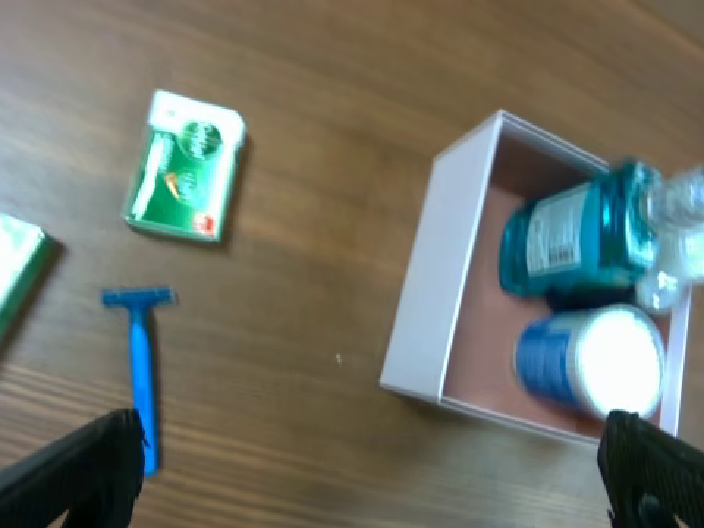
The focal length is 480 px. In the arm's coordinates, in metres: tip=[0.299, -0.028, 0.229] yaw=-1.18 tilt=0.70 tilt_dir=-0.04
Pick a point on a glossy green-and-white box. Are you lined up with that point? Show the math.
Glossy green-and-white box: at (184, 165)
Spot straight below the gripper: (250, 370)
Gap right in the image ≈ -0.051 m
Gap up in the image ≈ 0.128 m
Image right, in the arm's axes = (cos(yaw), sin(yaw)) = (cos(-1.18), sin(-1.18)) = (0.381, -0.925)
Image up, in the arm's axes = (-sin(yaw), cos(yaw)) = (0.925, 0.381)
Move = gap right × image right + gap up × image up = -0.051 × (0.381, -0.925) + 0.128 × (0.925, 0.381) = (0.099, 0.096) m
Target = tip + move = (0.299, -0.028) + (0.099, 0.096) = (0.398, 0.068) m
Length of the move = √(0.099² + 0.096²) = 0.138 m
Lined up (within 0.02 m)? 0.138 ≥ 0.02, so no
